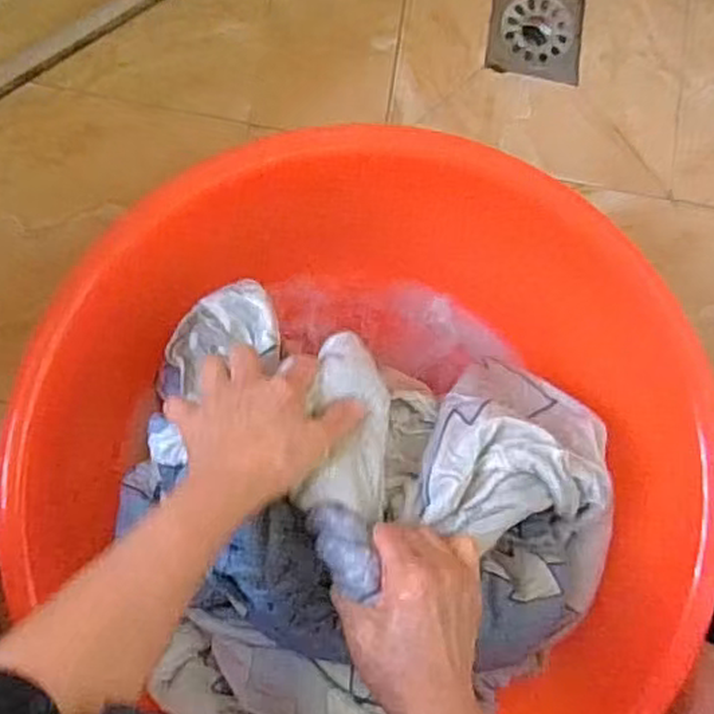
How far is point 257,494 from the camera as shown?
426 mm

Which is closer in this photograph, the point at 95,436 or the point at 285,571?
the point at 285,571

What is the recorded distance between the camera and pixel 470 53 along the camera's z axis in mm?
796

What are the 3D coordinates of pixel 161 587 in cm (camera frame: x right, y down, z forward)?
(-9.0, 10.6, 35.9)

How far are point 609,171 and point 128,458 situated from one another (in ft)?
1.818

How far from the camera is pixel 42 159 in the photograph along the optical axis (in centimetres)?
71.7

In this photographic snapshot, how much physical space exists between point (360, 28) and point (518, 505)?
50.8 centimetres

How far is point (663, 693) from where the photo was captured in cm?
59.0

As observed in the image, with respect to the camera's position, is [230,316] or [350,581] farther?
[230,316]

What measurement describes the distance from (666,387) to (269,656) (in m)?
0.373

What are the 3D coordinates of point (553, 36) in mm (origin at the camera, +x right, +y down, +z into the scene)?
(208, -339, 820)

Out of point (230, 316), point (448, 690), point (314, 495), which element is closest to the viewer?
point (448, 690)

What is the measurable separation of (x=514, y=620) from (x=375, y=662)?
176 millimetres

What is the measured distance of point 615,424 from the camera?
66.4 centimetres

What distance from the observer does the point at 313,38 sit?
768mm

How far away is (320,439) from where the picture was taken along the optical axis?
0.464 m

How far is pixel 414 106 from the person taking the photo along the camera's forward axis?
777mm

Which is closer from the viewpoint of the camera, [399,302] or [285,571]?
[285,571]

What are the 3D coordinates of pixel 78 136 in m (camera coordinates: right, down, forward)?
(-0.264, -0.209, 0.726)

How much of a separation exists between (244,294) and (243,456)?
0.176m

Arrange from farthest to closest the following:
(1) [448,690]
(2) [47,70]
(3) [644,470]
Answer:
(2) [47,70]
(3) [644,470]
(1) [448,690]

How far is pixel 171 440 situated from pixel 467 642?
226 mm

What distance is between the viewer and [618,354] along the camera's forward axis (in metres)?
0.641
